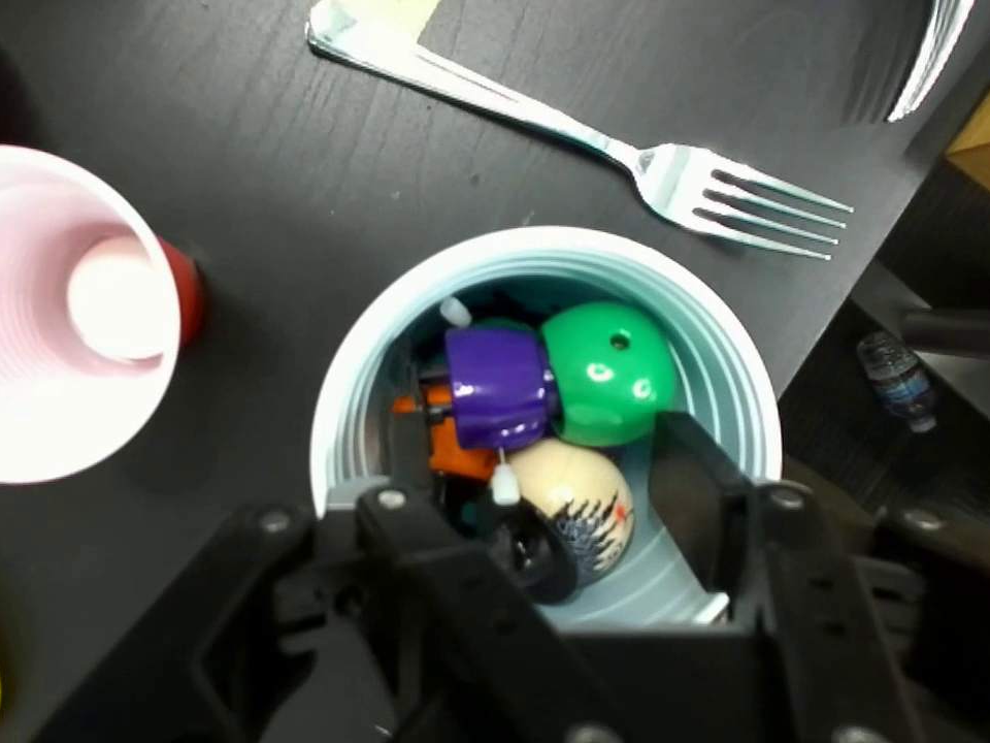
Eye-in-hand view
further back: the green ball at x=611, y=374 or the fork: fork
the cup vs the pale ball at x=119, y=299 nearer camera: cup
